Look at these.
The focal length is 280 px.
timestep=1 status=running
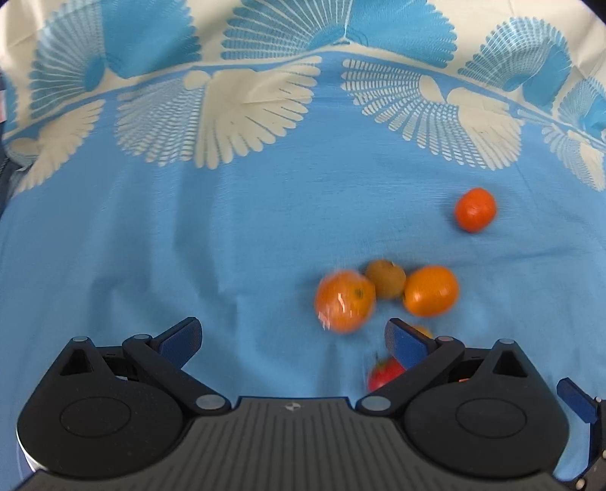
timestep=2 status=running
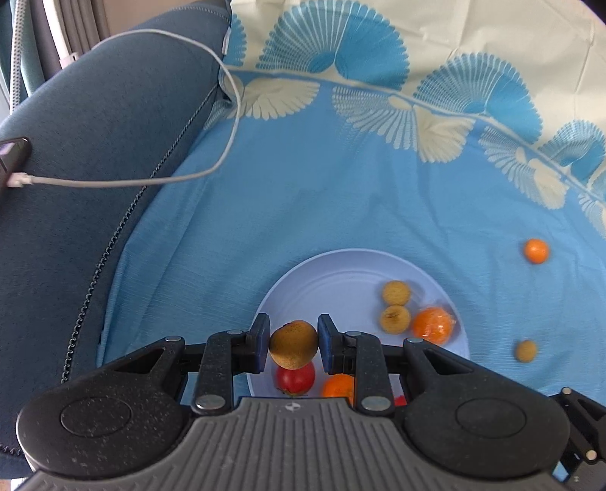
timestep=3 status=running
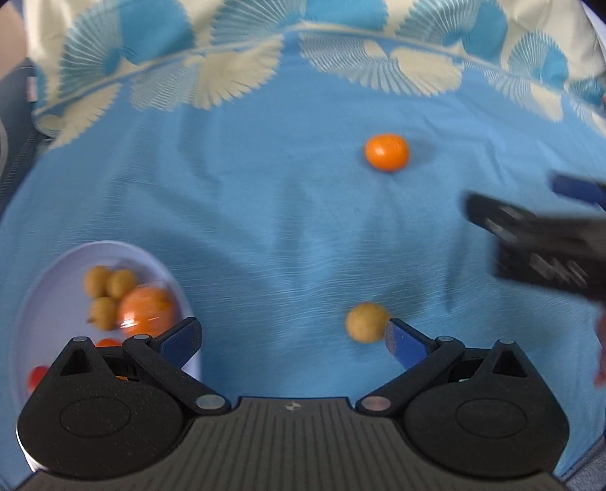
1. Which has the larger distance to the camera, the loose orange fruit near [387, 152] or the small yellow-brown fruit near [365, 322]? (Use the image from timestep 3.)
The loose orange fruit
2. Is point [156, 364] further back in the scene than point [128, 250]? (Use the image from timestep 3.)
No
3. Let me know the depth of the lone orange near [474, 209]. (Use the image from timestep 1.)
18.0 cm
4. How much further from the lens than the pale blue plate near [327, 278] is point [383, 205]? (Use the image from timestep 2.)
5.7 cm
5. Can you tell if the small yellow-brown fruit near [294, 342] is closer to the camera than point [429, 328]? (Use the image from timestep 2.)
Yes
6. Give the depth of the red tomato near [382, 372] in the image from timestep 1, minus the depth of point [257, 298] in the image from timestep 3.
-4.6 cm
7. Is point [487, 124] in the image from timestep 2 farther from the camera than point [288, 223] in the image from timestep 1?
Yes
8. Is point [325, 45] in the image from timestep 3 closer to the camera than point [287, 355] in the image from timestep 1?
No
